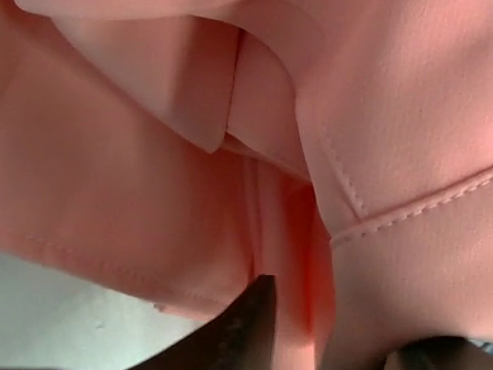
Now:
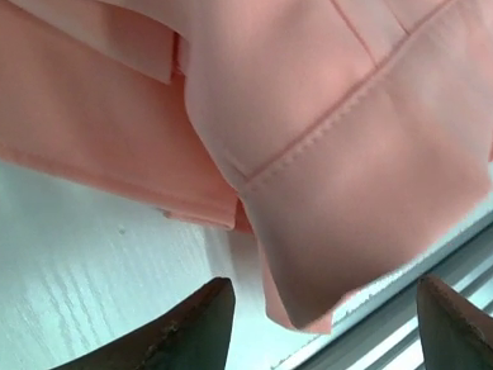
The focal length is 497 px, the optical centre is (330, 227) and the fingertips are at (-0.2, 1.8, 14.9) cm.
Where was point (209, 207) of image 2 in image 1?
[212, 302]
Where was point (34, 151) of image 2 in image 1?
[18, 230]
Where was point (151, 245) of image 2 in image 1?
[133, 344]
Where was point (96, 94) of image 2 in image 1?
[116, 164]
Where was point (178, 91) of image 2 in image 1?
[219, 165]
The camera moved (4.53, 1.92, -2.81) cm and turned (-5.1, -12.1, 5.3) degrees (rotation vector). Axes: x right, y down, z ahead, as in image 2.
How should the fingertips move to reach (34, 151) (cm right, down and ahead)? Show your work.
Match in image 1: (18, 230)
Lens distortion: small
With the camera's turn undone = (18, 230) rotated by (5.1, 12.1, -5.3) degrees = (148, 209)
Disparity in x = 148 - 34 = 114 px
Pixels from centre = 148 - 330 = -182 px
Depth = (focal length * move right - pixels from centre * move ahead) / disparity = (497 * 4.53 - (-182) * (-2.81)) / 114 = (2251.41 - 511.42) / 114 = 1739.99 / 114 = 15.3 cm
Right of the camera = (x - centre x) * depth / focal length = (34 - 330) * 15.3 / 497 = -9.1 cm
Down from the camera = (y - centre y) * depth / focal length = (151 - 227) * 15.3 / 497 = -2.3 cm
From the fingertips = (right, down, depth) - fingertips = (-9.1, -2.3, 15.3) - (-0.2, 1.8, 14.9) = (-8.9, -4.1, 0.4) cm
Would closing now pinch that exact spot? no
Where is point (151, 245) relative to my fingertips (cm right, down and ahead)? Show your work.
Match in image 1: (133, 344)
Lens distortion: small
With the camera's turn undone = (133, 344) rotated by (5.1, 12.1, -5.3) degrees = (257, 305)
Disparity in x = 257 - 151 = 106 px
Pixels from centre = 257 - 330 = -73 px
Depth = (focal length * move right - pixels from centre * move ahead) / disparity = (497 * 4.53 - (-73) * (-2.81)) / 106 = (2251.41 - 205.13) / 106 = 2046.28 / 106 = 19.3 cm
Right of the camera = (x - centre x) * depth / focal length = (151 - 330) * 19.3 / 497 = -7.0 cm
Down from the camera = (y - centre y) * depth / focal length = (245 - 227) * 19.3 / 497 = 0.7 cm
From the fingertips = (right, down, depth) - fingertips = (-7.0, 0.7, 19.3) - (-0.2, 1.8, 14.9) = (-6.8, -1.1, 4.4) cm
Would closing now pinch that exact spot? no
